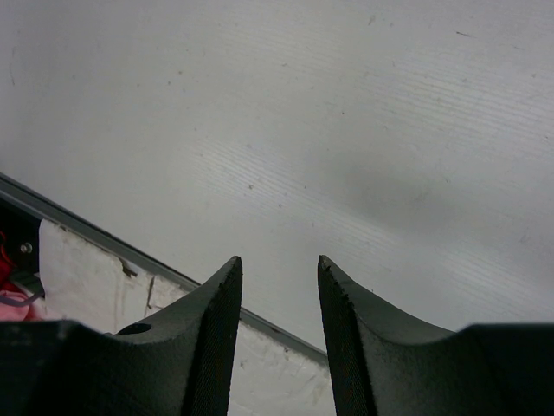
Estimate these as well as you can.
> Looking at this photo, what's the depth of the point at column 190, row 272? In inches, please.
Roughly 13.7in from the viewpoint.
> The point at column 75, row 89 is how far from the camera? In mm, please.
It's 356mm away.
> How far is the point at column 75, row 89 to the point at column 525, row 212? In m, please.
I get 0.426m.
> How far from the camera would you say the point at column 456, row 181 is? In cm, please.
I'd say 24.3cm.
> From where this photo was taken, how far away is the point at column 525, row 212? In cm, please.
Maybe 23.1cm.
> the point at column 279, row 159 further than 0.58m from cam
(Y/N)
N
